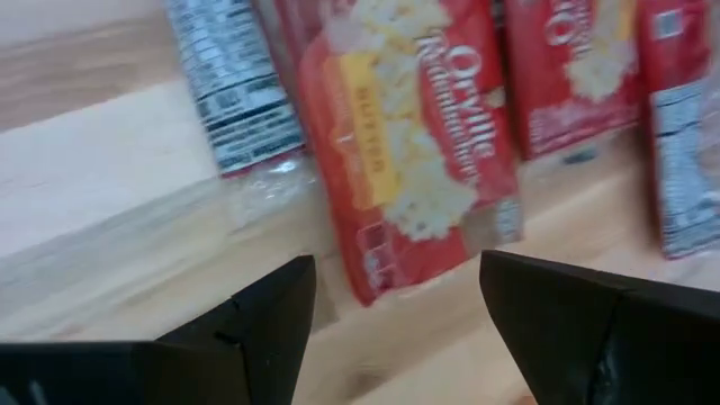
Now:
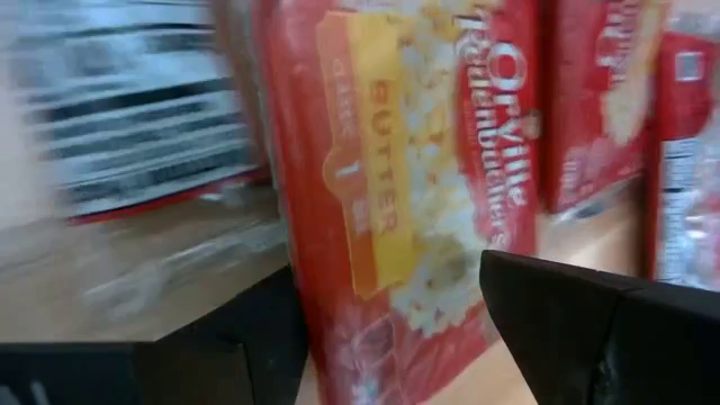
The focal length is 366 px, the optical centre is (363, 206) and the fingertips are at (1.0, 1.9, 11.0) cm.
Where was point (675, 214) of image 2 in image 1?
[671, 155]
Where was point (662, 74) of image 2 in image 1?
[641, 35]
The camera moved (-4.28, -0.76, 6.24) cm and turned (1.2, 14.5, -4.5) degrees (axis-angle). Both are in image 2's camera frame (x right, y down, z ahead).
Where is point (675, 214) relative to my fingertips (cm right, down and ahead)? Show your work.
Same point in image 1: (671, 155)
Lens distortion: small
Corrected for the turn = (671, 155) rotated by (-1.2, -14.5, 4.5) degrees = (540, 187)
Parallax in x = 540 - 675 = -135 px
Pixels from centre = 540 - 363 = 177 px
Depth = (focal length * move right - pixels from centre * move ahead) / parallax = (366 * (-4.28) - 177 * 6.24) / (-135) = (-1566.48 - 1104.48) / (-135) = -2670.96 / (-135) = 19.8 cm
Right of the camera ≈ 17.2 cm
Down from the camera ≈ 0.4 cm
From the fingertips = (right, down, depth) - fingertips = (17.2, 0.4, 19.8) - (1.0, 1.9, 11.0) = (16.2, -1.5, 8.8) cm
Would the fingertips close on that exact spot? no
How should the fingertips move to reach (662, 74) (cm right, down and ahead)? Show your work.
Same point in image 1: (641, 35)
Lens distortion: small
Corrected for the turn = (641, 35) rotated by (-1.2, -14.5, 4.5) degrees = (525, 83)
Parallax in x = 525 - 662 = -137 px
Pixels from centre = 525 - 363 = 162 px
Depth = (focal length * move right - pixels from centre * move ahead) / parallax = (366 * (-4.28) - 162 * 6.24) / (-137) = (-1566.48 - 1010.88) / (-137) = -2577.36 / (-137) = 18.8 cm
Right of the camera ≈ 15.6 cm
Down from the camera ≈ -6.9 cm
From the fingertips = (right, down, depth) - fingertips = (15.6, -6.9, 18.8) - (1.0, 1.9, 11.0) = (14.6, -8.8, 7.8) cm
Would the fingertips close on that exact spot? no
